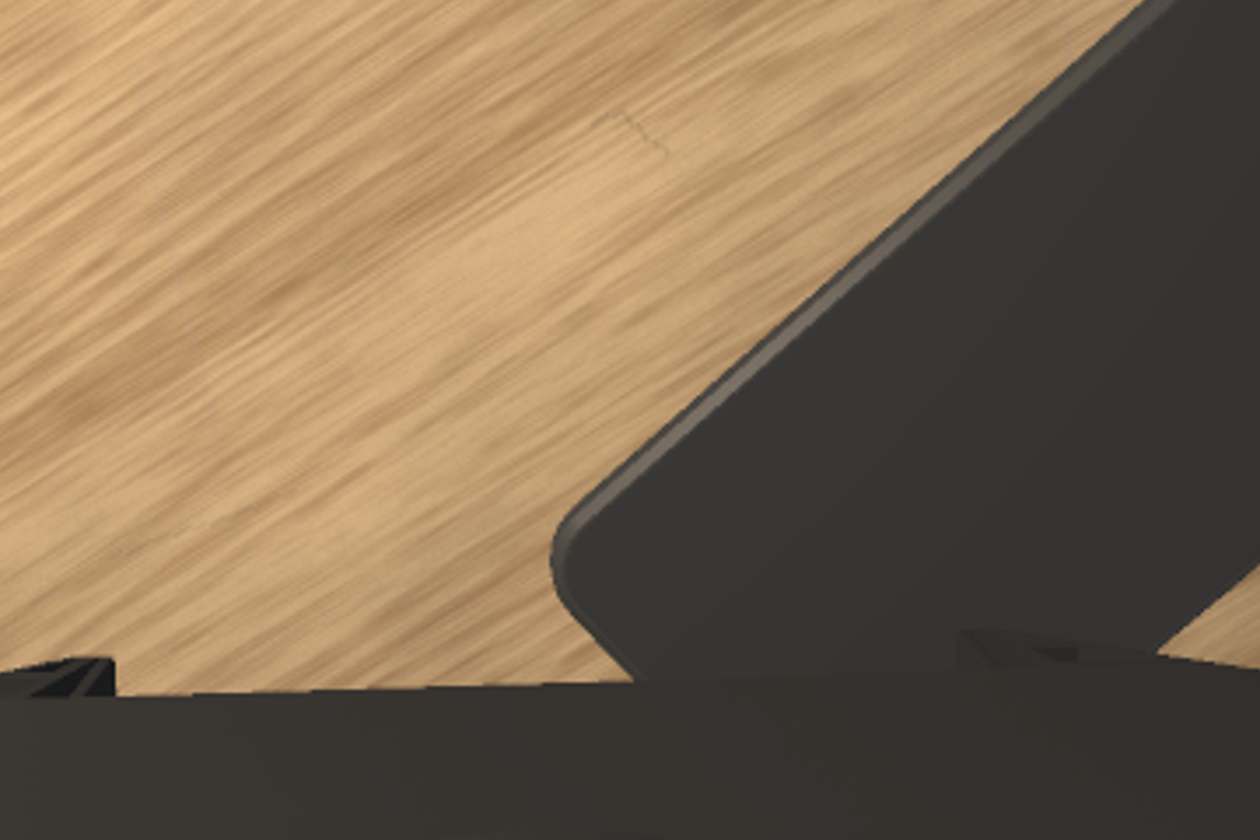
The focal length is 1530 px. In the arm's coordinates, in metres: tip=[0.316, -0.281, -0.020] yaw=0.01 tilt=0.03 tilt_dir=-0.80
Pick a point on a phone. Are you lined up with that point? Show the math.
Phone: at (1104, 327)
Going straight down, the gripper lands at: (520, 501)
Gap right in the image ≈ 0.086 m
Gap up in the image ≈ 0.025 m
Image right, in the arm's axes = (cos(yaw), sin(yaw)) = (cos(0.01), sin(0.01)) = (1.000, 0.010)
Image up, in the arm's axes = (-sin(yaw), cos(yaw)) = (-0.010, 1.000)
Move = gap right × image right + gap up × image up = 0.086 × (1.000, 0.010) + 0.025 × (-0.010, 1.000) = (0.086, 0.026) m
Goal = tip + move = (0.316, -0.281) + (0.086, 0.026) = (0.402, -0.255) m
Distance to move = √(0.086² + 0.026²) = 0.090 m
Lined up (within 0.02 m)? 0.090 ≥ 0.02, so no
